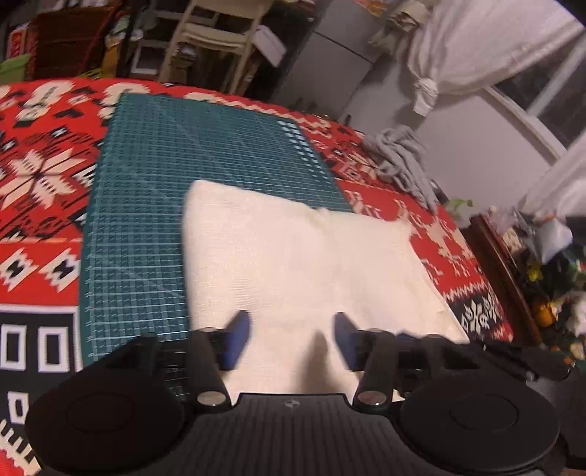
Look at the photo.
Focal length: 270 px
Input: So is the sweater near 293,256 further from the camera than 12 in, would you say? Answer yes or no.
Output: no
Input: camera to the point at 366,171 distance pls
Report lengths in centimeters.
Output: 45.8 cm
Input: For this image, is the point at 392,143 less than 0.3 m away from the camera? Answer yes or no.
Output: no
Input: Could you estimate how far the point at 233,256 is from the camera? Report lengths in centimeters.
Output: 17.9 cm
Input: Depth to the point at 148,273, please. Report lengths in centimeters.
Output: 17.4 cm
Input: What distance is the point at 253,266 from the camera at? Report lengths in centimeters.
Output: 18.3 cm
